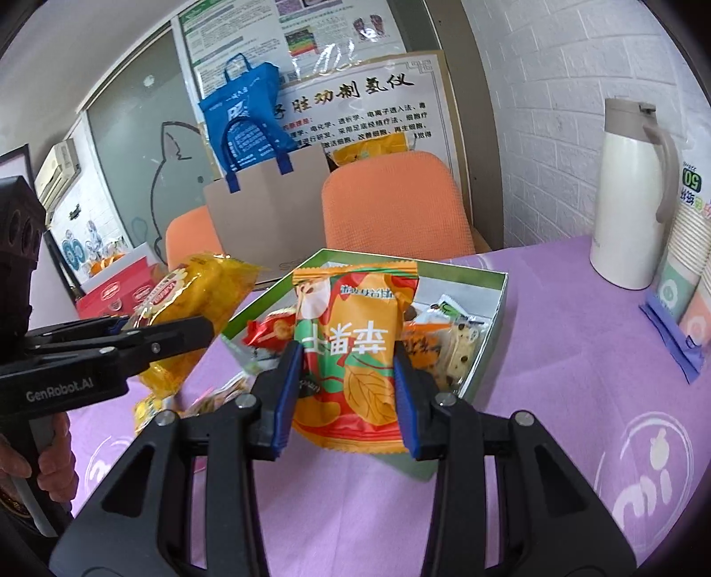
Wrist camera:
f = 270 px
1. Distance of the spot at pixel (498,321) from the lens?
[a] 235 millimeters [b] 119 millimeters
a
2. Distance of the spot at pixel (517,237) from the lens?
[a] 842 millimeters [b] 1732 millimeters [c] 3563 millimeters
a
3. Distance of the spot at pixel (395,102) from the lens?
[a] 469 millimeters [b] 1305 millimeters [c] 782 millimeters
c
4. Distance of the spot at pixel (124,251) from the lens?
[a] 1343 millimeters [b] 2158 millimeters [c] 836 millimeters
a
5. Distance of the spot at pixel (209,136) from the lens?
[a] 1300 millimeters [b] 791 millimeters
b
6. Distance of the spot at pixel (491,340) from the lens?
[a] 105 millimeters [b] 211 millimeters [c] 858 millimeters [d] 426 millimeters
b
